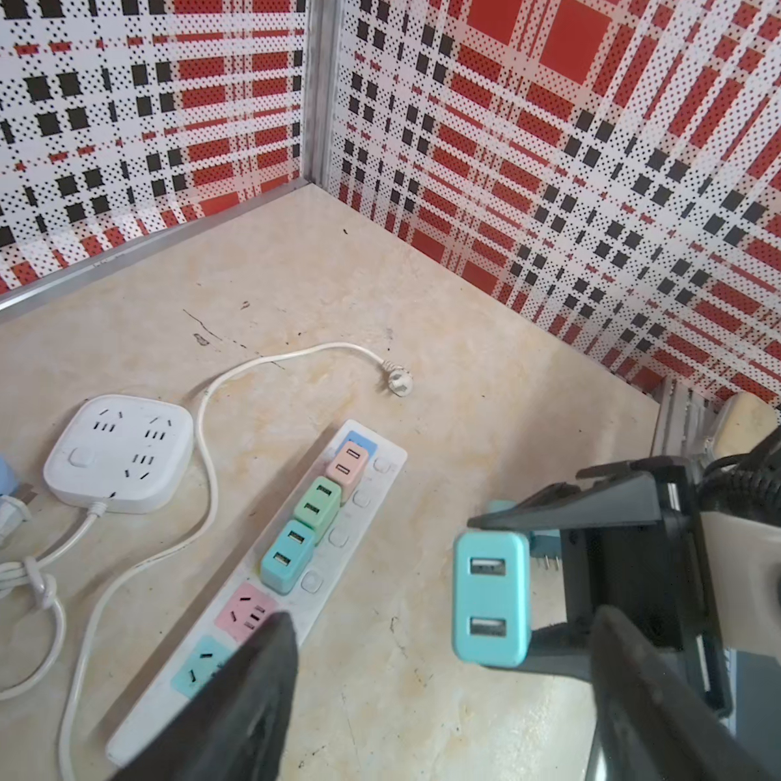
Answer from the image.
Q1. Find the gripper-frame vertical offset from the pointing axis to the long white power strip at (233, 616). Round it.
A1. 8 inches down

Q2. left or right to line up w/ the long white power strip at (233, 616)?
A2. left

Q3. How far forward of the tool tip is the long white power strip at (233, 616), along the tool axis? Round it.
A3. 7 inches

